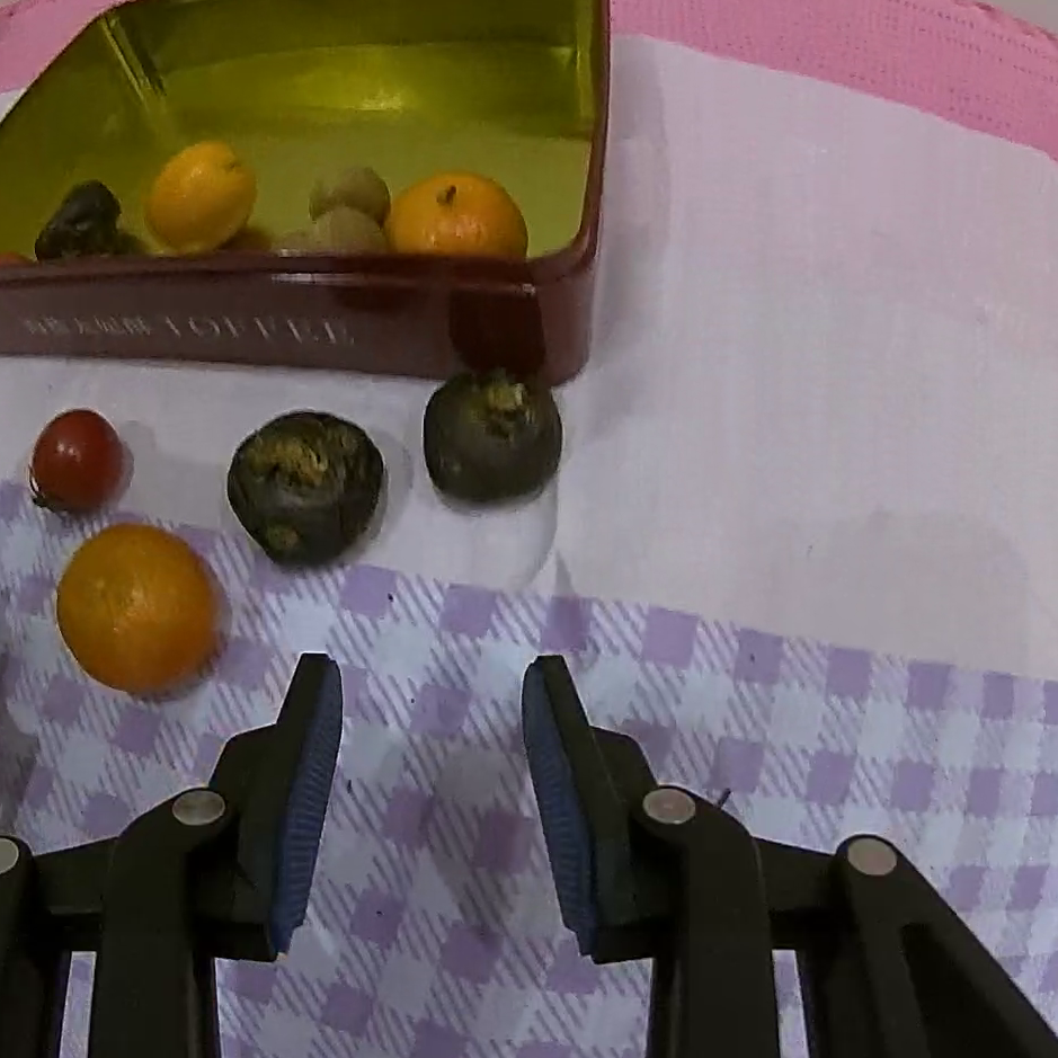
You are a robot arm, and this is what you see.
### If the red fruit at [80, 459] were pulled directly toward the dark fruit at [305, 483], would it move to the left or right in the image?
right

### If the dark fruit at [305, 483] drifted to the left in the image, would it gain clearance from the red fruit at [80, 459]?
no

